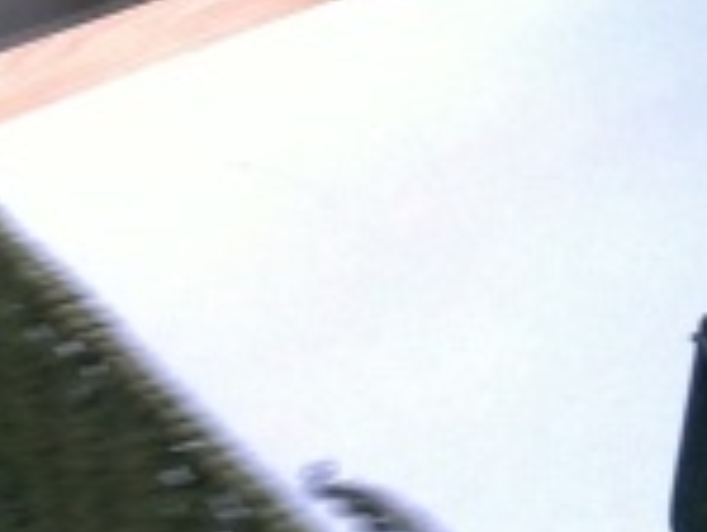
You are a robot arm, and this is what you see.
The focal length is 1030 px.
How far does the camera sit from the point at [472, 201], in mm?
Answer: 449mm
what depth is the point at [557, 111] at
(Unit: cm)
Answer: 51cm
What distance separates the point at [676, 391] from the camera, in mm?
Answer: 371mm
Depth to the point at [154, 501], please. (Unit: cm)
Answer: 20cm
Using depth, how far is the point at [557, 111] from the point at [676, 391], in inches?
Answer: 7in
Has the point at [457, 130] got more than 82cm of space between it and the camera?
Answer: Nope
